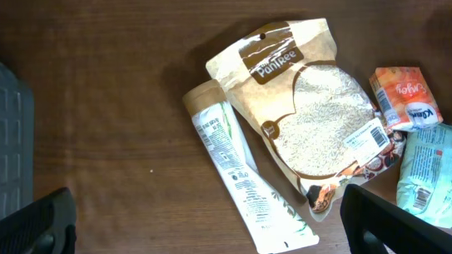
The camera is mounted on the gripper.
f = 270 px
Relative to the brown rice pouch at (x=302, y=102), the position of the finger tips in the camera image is lower.
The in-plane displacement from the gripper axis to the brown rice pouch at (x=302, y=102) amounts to 11.4 cm right and 6.8 cm down.
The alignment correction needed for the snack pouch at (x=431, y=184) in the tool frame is 25.5 cm right and 14.3 cm down.
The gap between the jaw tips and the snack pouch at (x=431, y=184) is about 33.6 cm.
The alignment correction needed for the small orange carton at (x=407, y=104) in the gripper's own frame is 22.8 cm right and 6.1 cm down.
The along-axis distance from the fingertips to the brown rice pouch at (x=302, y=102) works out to 22.8 cm.
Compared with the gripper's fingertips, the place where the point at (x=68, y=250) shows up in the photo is lower.
